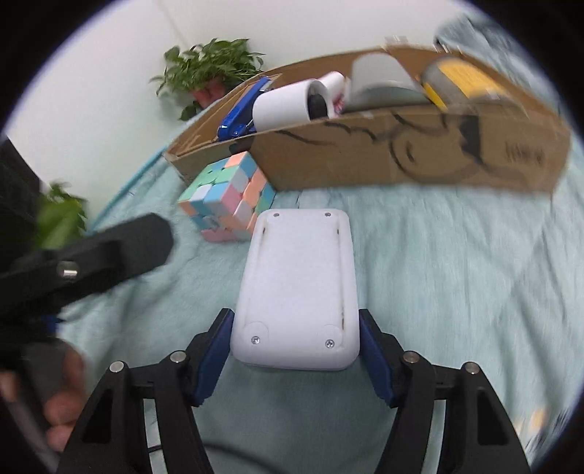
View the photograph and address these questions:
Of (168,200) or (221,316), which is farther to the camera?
(168,200)

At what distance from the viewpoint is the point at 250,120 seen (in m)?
0.189

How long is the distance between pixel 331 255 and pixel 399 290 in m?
0.047

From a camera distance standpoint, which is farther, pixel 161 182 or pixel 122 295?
pixel 161 182

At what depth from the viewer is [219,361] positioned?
3.42 inches

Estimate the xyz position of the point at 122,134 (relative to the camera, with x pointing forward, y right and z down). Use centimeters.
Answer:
(51.2, -57.5, -38.5)

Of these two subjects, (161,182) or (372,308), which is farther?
(161,182)

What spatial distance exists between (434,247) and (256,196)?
142 mm

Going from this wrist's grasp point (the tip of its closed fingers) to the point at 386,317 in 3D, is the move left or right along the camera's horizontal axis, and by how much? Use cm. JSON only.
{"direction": "right", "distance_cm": 5.3}

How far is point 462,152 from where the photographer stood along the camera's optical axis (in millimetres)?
114

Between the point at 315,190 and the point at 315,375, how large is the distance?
148 mm

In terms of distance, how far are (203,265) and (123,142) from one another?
69.8 cm

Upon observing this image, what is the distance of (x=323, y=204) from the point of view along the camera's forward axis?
0.599ft

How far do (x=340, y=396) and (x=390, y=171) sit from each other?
0.158m

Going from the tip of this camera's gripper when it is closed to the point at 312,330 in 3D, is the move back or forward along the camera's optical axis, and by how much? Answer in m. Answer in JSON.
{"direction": "back", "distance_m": 0.030}

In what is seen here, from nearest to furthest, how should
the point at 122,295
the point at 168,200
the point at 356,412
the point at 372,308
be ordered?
the point at 356,412
the point at 372,308
the point at 122,295
the point at 168,200

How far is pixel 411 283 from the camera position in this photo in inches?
4.78

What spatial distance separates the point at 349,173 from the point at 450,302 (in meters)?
0.122

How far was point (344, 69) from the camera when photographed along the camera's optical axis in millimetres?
312

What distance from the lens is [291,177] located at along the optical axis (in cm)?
18.7

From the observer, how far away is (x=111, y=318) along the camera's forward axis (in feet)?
0.548

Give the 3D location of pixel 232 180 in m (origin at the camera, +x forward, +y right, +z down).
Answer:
(0.156, -0.044, -0.050)

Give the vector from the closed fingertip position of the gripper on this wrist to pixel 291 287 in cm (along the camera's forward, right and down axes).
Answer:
(-1.4, -0.2, -1.6)

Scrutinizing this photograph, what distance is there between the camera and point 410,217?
14.7 cm

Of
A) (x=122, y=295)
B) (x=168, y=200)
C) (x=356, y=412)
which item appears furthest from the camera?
(x=168, y=200)

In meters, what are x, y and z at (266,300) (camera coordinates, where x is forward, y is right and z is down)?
(0.112, -0.013, 0.027)

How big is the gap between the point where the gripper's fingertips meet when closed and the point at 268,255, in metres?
0.035
